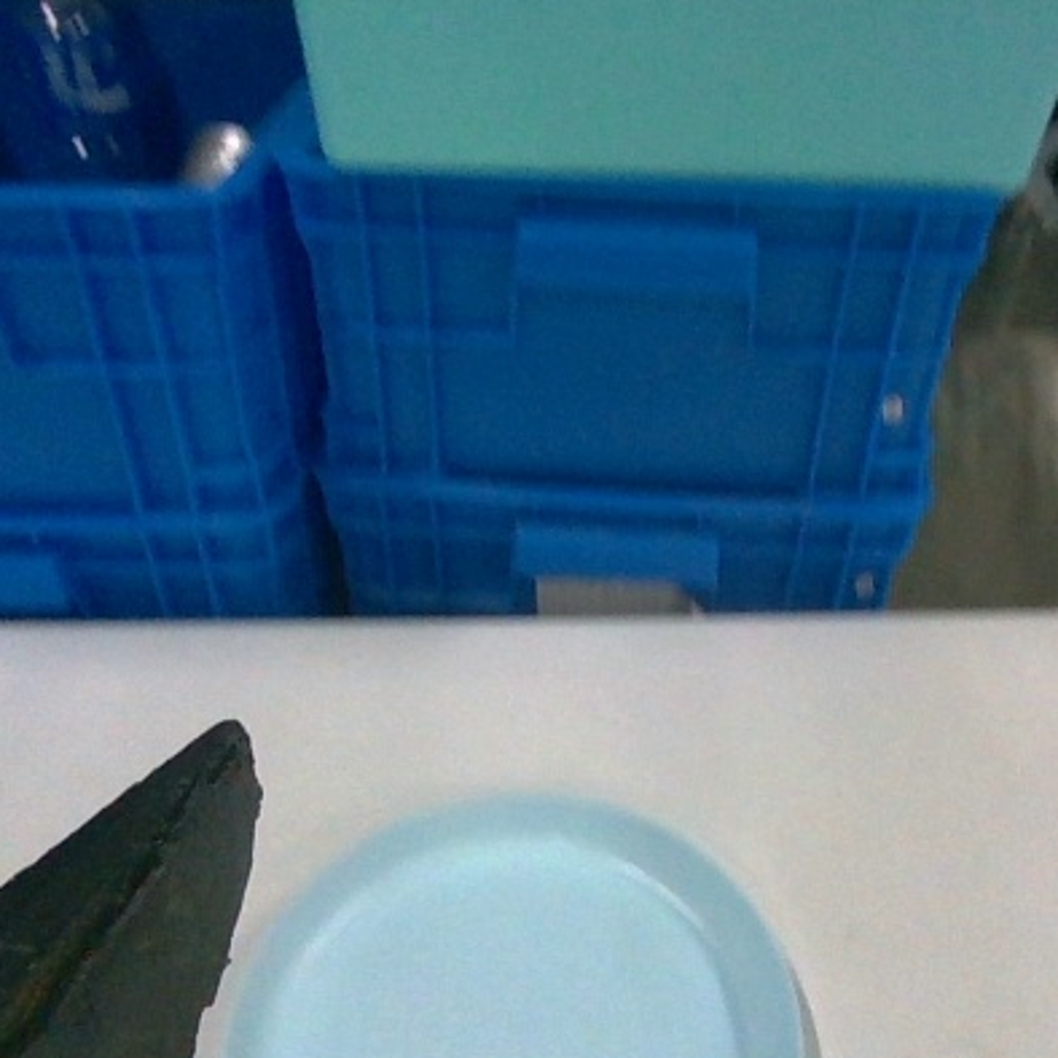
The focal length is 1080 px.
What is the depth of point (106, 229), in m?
0.42
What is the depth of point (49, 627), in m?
0.52
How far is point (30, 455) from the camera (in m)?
0.49
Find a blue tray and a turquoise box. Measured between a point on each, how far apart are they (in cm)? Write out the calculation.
Blue tray: at (516, 978), depth ≈ 37.5 cm
Turquoise box: at (664, 14), depth ≈ 40.8 cm
Gap in the image plane ≈ 35.7 cm
Depth gap = 40.8 - 37.5 = 3.3 cm
Distance = √(gap in the image plane² + depth gap²) = √(35.7² + 3.3²) = 35.9 cm
